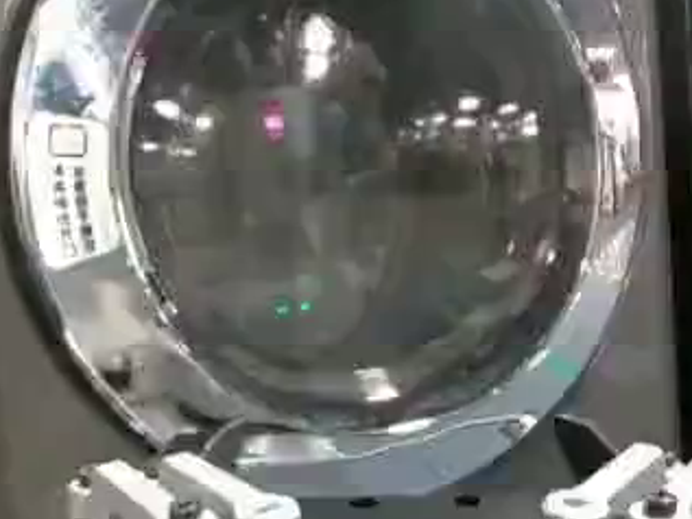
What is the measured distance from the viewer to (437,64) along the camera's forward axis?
65.0 cm

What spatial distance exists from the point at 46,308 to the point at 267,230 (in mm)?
185

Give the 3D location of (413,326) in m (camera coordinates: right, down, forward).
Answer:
(0.062, 0.061, 0.659)

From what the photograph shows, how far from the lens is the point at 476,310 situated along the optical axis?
66.9 cm

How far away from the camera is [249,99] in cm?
60.0

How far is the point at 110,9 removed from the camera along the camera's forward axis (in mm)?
517

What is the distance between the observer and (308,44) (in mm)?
613

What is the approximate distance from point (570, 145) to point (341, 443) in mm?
344

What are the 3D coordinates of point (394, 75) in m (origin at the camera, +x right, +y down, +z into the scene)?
(0.044, -0.165, 0.644)

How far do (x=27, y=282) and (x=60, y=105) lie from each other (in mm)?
129

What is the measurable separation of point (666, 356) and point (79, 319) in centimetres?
60.2

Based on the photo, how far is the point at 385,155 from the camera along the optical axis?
649 mm

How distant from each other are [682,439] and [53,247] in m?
0.689

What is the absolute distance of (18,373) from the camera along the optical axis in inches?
20.99

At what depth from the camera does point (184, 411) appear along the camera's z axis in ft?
1.807

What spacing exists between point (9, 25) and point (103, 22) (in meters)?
0.064

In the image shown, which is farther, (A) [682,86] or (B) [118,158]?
(A) [682,86]

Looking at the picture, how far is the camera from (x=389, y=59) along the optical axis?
64.1cm

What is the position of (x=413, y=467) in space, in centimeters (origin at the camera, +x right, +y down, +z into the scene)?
(5.4, 16.6, 57.2)

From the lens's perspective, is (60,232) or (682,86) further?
(682,86)
